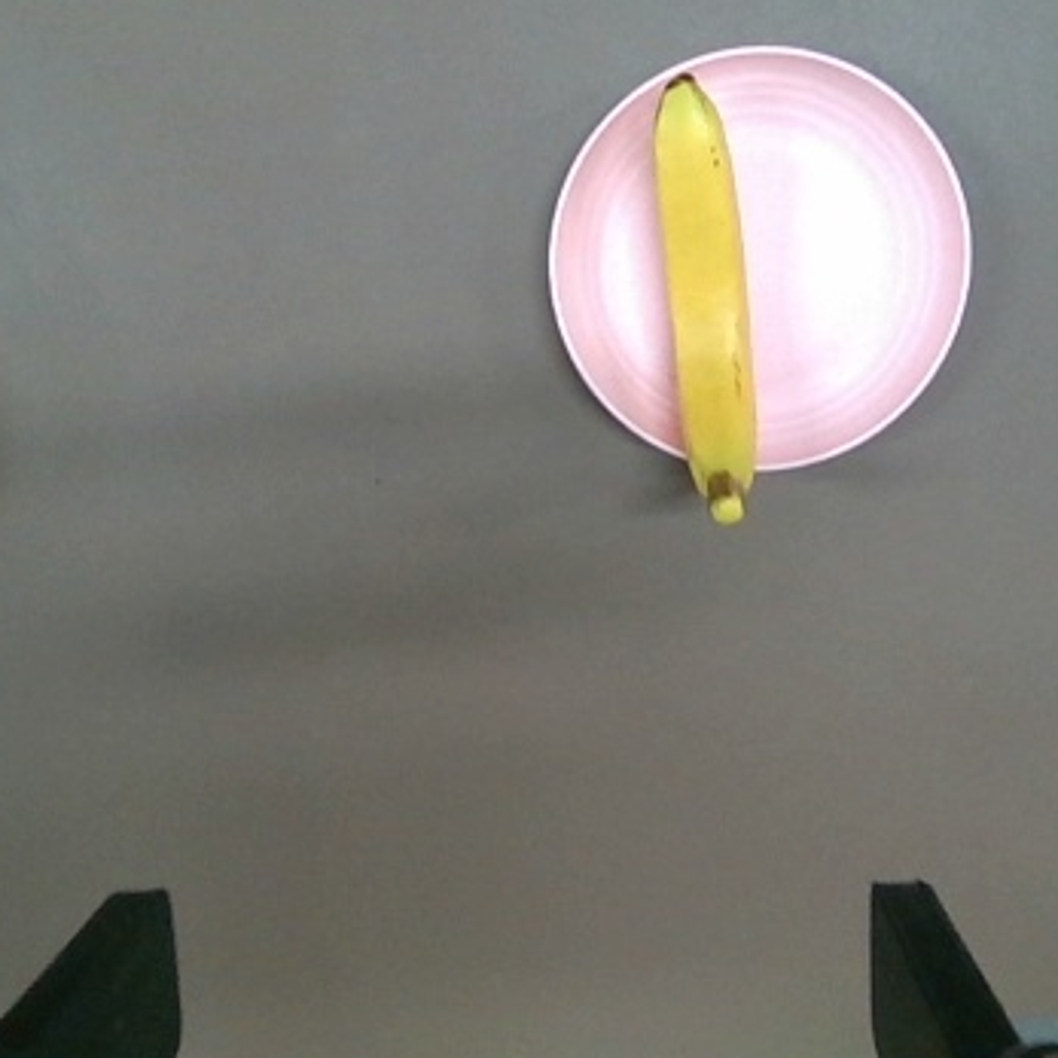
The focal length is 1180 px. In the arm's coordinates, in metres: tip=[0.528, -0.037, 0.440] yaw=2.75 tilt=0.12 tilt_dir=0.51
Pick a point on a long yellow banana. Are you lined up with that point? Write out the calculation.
Long yellow banana: at (693, 150)
Spot straight below the gripper: (637, 413)
Offset right in the image ≈ 0.026 m
Offset up in the image ≈ 0.121 m
Image right, in the arm's axes = (cos(yaw), sin(yaw)) = (cos(2.75), sin(2.75)) = (-0.924, 0.382)
Image up, in the arm's axes = (-sin(yaw), cos(yaw)) = (-0.382, -0.924)
Move = offset right · image right + offset up · image up = 0.026 · (-0.924, 0.382) + 0.121 · (-0.382, -0.924) = (-0.070, -0.102) m
Target = tip + move = (0.528, -0.037) + (-0.070, -0.102) = (0.458, -0.139) m
Length of the move = √((-0.070)² + (-0.102)²) = 0.124 m
Lined up (within 0.02 m)? 0.124 ≥ 0.02, so no
